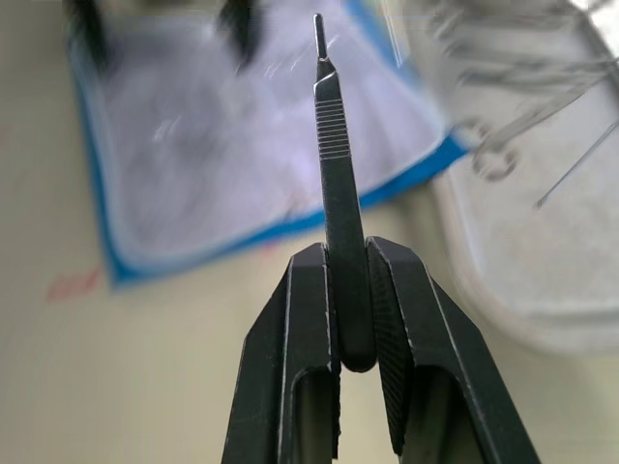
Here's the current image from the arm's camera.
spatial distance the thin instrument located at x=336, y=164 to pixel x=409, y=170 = 92 mm
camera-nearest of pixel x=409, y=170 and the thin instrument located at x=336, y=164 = The thin instrument located at x=336, y=164
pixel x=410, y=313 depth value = 65 mm
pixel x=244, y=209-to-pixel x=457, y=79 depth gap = 61 mm
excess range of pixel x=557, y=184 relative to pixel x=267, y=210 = 38 mm
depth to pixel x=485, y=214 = 200 mm
